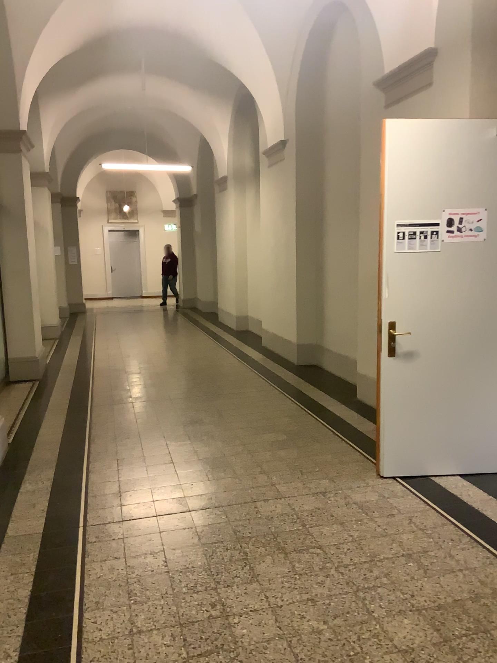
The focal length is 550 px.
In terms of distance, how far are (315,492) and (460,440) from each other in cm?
108

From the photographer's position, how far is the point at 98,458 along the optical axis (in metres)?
4.15

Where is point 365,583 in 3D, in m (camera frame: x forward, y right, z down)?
(2.57, 0.55, 1.21)

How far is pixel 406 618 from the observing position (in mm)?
2326

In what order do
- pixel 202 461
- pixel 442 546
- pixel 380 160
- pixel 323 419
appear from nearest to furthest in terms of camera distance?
pixel 442 546 < pixel 380 160 < pixel 202 461 < pixel 323 419

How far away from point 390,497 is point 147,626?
68.7 inches

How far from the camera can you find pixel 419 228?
11.7 ft

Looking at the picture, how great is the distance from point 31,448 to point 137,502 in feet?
4.67

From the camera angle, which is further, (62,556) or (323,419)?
(323,419)

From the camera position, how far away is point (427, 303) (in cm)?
362

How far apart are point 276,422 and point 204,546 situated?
2.16m

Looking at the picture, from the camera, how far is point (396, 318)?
3629 mm

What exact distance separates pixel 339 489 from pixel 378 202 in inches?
74.2

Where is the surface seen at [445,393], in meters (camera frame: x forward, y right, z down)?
(3.71, 1.34, 0.47)

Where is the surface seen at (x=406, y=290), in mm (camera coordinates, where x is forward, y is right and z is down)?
(3611, 1043, -224)

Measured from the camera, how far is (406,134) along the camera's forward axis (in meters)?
3.49

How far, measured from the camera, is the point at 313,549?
113 inches

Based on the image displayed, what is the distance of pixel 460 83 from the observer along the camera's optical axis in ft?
12.8

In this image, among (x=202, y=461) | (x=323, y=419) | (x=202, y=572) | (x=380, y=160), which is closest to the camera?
(x=202, y=572)

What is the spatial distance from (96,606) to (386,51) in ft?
15.8

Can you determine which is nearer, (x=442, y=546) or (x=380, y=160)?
(x=442, y=546)

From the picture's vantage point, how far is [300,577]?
2.62 m

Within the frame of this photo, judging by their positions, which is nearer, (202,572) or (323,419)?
(202,572)
